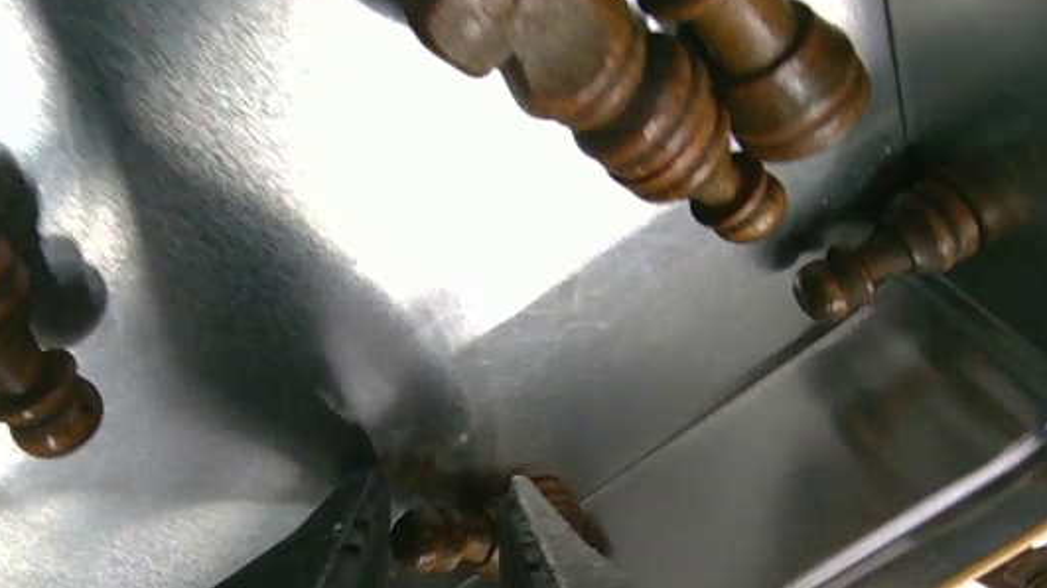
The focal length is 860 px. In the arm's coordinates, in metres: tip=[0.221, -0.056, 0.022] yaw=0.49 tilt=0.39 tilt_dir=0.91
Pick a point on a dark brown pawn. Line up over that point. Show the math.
Dark brown pawn: at (46, 401)
Where the gripper would land: (428, 472)
Gap right in the picture ≈ -0.052 m
Gap up in the picture ≈ 0.045 m
Picture right, in the arm's axes = (cos(yaw), sin(yaw)) = (cos(0.49), sin(0.49)) = (0.882, 0.471)
Picture up, in the arm's axes = (-sin(yaw), cos(yaw)) = (-0.471, 0.882)
Move = gap right × picture right + gap up × picture up = -0.052 × (0.882, 0.471) + 0.045 × (-0.471, 0.882) = (-0.067, 0.015) m
Target = tip + move = (0.221, -0.056) + (-0.067, 0.015) = (0.154, -0.041) m
Length of the move = √((-0.067)² + 0.015²) = 0.069 m
Lined up to begin with (within 0.02 m)? 0.069 ≥ 0.02, so no
